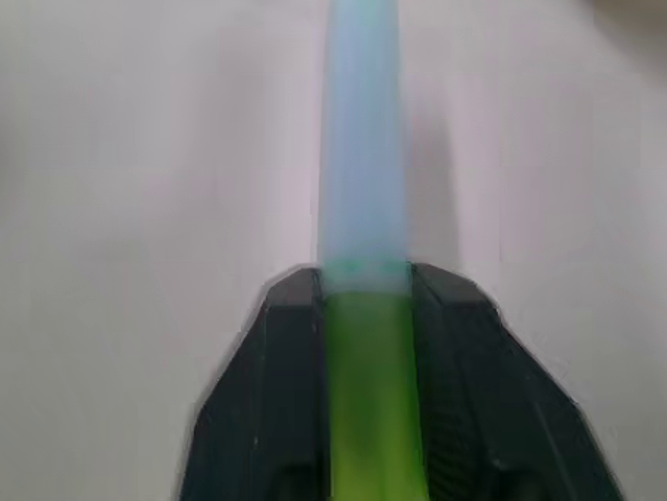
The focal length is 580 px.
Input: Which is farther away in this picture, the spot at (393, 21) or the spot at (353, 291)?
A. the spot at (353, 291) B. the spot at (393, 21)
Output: B
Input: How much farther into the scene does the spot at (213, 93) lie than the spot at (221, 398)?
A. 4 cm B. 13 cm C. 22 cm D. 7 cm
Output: B
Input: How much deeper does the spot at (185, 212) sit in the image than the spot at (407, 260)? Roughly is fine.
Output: 7 cm
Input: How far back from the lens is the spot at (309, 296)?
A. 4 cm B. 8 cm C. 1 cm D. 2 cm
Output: B
